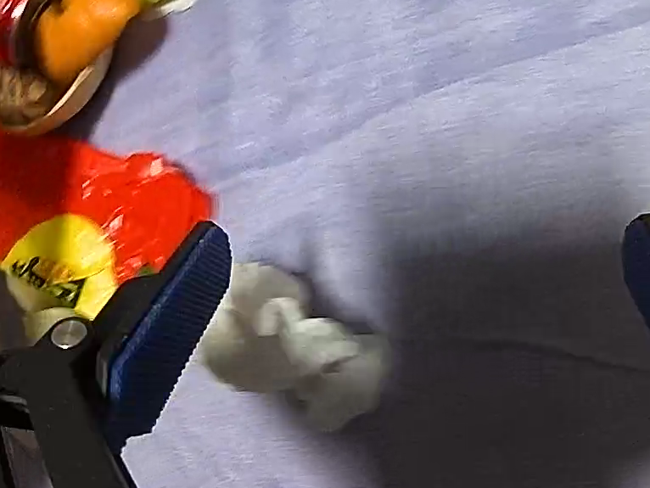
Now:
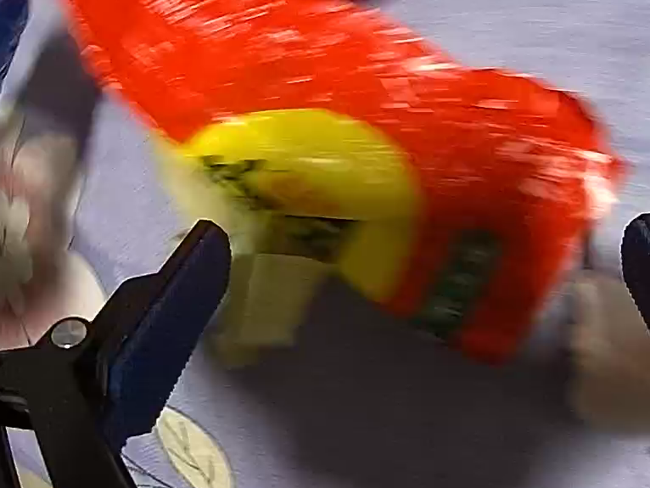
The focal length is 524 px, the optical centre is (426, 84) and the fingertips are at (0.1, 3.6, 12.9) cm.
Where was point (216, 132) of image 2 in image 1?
[14, 248]
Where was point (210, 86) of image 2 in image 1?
[5, 222]
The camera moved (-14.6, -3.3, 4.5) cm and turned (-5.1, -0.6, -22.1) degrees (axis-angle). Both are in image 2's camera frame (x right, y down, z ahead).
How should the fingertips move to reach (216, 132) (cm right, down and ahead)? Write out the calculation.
Same point in image 1: (14, 248)
Lens distortion: too large to triangulate
Depth by eye ≈ 14.8 cm
Right of the camera ≈ -6.3 cm
Down from the camera ≈ 1.5 cm
From the fingertips = (right, down, depth) - fingertips = (-6.3, 1.5, 14.8) - (0.1, 3.6, 12.9) = (-6.4, -2.1, 1.9) cm
Between the fingers? no
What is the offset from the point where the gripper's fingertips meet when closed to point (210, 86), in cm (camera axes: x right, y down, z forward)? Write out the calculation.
Same point in image 1: (5, 222)
Lens distortion: too large to triangulate
Depth by eye ≈ 15.1 cm
Right of the camera ≈ -6.6 cm
Down from the camera ≈ 0.1 cm
From the fingertips = (right, down, depth) - fingertips = (-6.6, 0.1, 15.1) - (0.1, 3.6, 12.9) = (-6.7, -3.5, 2.2) cm
Between the fingers? no
